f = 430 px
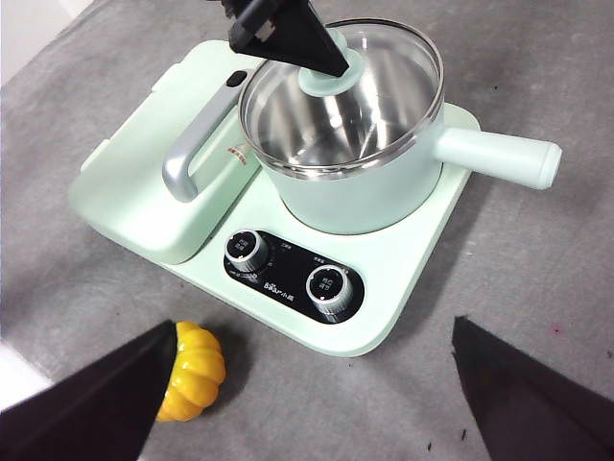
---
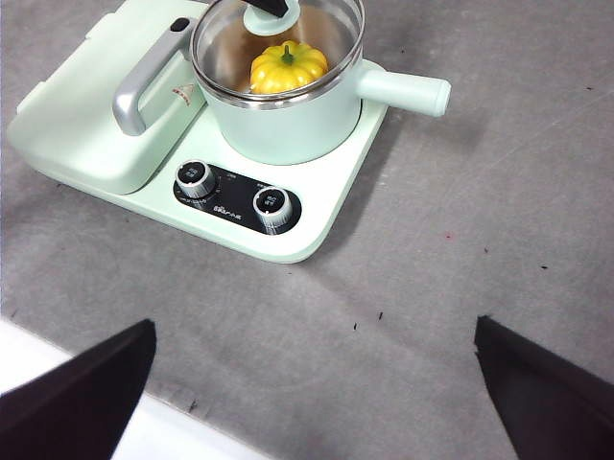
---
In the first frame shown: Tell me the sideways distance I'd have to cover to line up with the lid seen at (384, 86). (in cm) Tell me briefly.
Close to 5.3 centimetres to the right.
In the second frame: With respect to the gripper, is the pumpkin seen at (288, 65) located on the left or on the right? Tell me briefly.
I'd say left.
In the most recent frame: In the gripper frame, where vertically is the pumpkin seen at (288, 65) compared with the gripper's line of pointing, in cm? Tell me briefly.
That's 6.8 centimetres up, gripper frame.
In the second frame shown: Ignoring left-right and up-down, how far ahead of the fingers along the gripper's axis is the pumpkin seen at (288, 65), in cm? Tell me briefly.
34.5 centimetres forward.
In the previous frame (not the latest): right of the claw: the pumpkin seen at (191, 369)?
no
